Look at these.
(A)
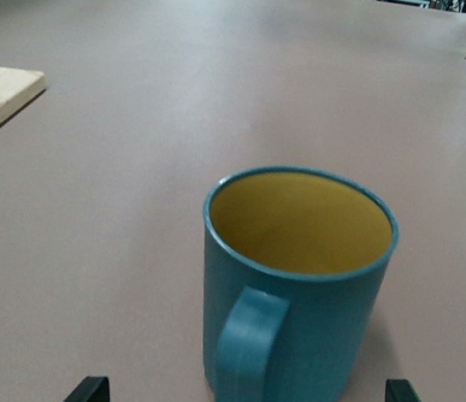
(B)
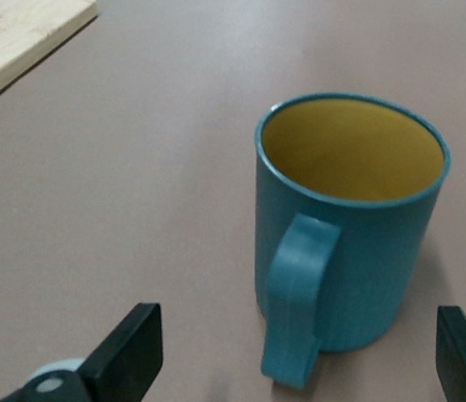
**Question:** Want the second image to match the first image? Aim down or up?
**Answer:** up

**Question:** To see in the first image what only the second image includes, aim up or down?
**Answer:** down

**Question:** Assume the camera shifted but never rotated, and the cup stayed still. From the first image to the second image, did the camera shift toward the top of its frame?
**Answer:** no

